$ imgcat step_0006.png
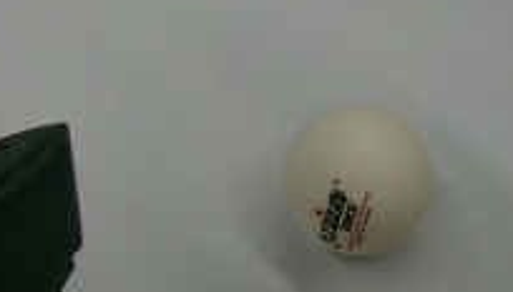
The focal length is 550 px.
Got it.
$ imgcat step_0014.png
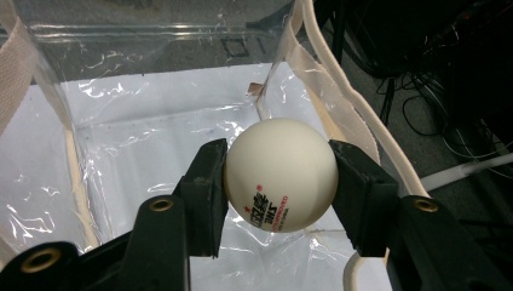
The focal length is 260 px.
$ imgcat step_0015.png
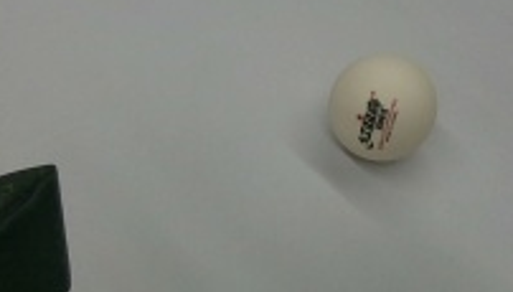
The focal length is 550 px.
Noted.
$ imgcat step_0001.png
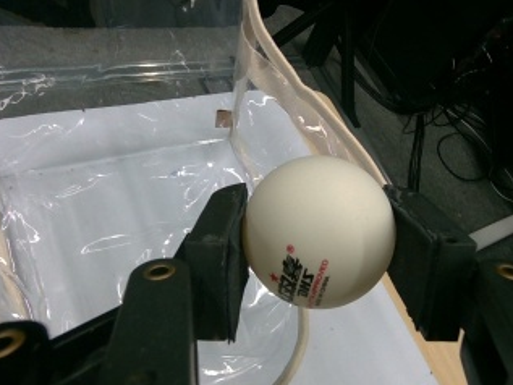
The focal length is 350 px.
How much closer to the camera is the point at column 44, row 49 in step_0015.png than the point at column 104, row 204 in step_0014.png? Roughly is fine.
0.05 m
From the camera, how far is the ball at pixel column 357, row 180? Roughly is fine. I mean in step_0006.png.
0.13 m
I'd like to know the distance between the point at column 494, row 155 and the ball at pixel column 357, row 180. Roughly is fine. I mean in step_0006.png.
0.07 m
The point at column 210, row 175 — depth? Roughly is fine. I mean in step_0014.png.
0.07 m
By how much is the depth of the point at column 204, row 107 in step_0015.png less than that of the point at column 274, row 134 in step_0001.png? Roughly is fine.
0.23 m
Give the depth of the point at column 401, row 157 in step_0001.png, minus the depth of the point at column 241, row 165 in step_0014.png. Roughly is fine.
1.34 m
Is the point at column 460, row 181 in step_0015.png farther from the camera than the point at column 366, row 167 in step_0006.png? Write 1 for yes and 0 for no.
1
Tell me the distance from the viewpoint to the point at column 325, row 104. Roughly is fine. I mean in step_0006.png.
0.18 m
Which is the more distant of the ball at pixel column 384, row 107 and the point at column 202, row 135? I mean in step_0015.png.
The point at column 202, row 135
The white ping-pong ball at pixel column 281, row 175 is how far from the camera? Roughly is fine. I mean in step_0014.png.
0.08 m
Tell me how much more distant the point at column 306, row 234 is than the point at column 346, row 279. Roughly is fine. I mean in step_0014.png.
0.21 m
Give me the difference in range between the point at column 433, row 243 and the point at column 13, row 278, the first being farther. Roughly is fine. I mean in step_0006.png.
0.08 m
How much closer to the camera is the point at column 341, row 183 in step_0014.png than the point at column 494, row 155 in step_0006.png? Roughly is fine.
0.09 m
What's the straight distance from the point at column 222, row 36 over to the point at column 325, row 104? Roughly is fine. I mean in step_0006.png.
0.04 m
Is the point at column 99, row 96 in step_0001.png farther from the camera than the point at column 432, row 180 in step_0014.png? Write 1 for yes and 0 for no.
0
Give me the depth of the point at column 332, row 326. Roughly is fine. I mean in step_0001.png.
0.35 m
